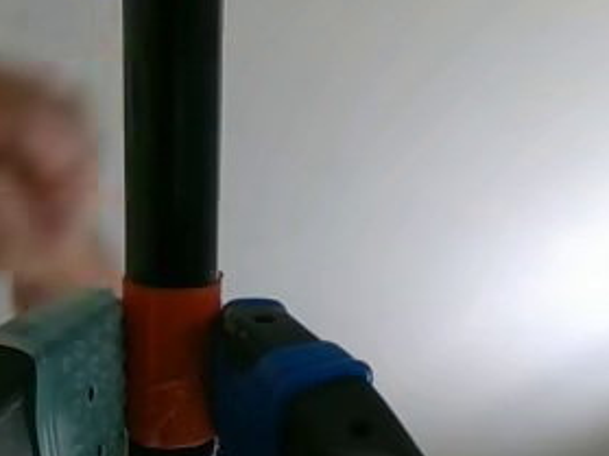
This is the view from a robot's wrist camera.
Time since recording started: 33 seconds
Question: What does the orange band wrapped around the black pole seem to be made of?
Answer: It seems to be made of plastic tape.

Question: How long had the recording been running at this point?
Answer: The recording had been running for 33 seconds.

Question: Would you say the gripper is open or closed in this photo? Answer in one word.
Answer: Closed

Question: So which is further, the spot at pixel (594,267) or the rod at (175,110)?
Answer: the spot at pixel (594,267)

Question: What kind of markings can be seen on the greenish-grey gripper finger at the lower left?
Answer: Small pale speckles

